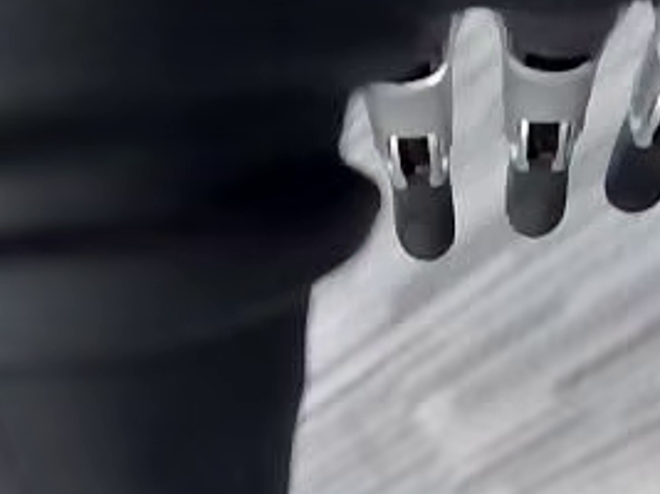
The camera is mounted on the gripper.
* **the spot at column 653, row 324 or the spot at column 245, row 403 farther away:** The spot at column 653, row 324.
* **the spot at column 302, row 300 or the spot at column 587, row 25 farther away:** The spot at column 587, row 25.
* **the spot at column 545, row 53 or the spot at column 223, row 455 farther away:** The spot at column 545, row 53.
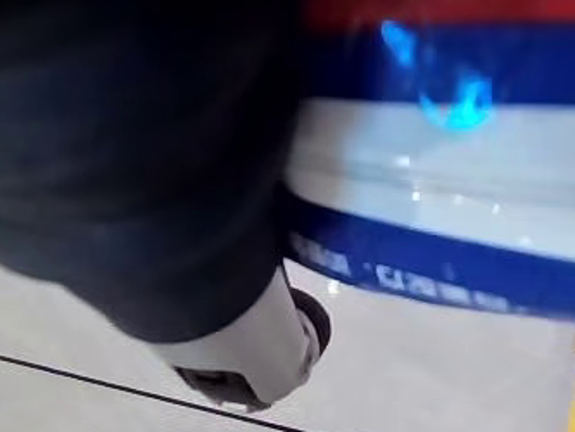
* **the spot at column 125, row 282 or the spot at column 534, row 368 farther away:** The spot at column 534, row 368.
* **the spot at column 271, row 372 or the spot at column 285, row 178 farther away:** The spot at column 271, row 372.
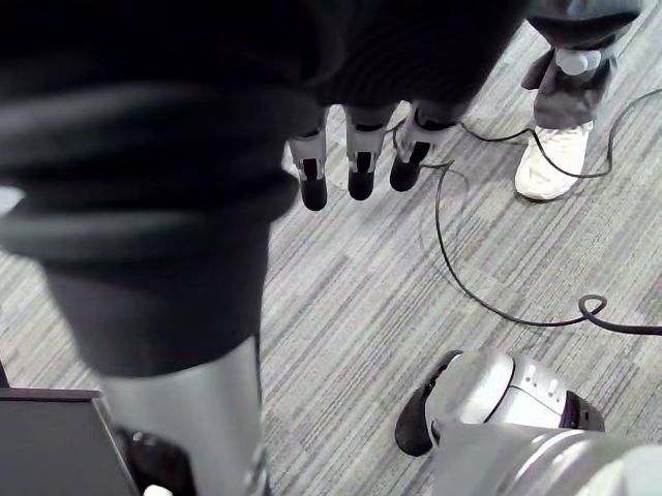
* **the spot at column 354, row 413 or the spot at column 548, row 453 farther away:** The spot at column 354, row 413.
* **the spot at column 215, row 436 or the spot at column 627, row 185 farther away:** The spot at column 627, row 185.
